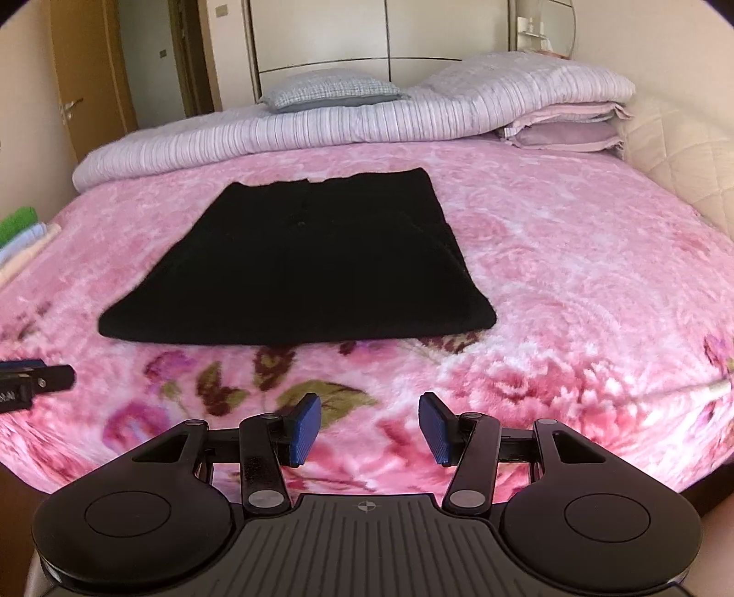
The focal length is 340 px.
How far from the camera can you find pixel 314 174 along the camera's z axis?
0.71m

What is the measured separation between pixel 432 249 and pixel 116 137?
266.8 cm

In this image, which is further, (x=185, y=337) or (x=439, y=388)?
(x=185, y=337)

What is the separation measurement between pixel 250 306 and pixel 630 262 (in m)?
0.51

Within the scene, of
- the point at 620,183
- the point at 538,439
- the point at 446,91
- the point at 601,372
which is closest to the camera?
the point at 538,439

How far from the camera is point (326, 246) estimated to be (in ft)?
1.29

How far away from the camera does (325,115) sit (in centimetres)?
81.9

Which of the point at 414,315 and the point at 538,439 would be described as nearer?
the point at 538,439

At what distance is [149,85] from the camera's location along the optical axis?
2.46 meters

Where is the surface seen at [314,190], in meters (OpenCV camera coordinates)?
(-0.099, -0.242, 0.614)

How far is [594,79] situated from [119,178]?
1.60 metres

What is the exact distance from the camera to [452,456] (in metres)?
0.09

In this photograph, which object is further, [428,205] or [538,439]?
[428,205]

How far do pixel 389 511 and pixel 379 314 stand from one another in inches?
10.05

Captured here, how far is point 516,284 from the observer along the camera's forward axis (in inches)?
14.39

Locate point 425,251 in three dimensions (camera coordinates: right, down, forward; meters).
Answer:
(0.064, -0.073, 0.367)

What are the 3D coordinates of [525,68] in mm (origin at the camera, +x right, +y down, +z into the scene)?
(478, -749, 741)

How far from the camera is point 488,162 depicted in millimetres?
730

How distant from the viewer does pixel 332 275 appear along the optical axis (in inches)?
14.00

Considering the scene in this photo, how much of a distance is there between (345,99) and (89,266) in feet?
2.66

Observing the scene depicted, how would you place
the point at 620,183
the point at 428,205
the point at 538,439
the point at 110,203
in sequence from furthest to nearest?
the point at 110,203, the point at 620,183, the point at 428,205, the point at 538,439

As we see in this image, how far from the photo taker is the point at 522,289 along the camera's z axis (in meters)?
0.36

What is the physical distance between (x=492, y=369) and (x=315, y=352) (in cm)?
15.7
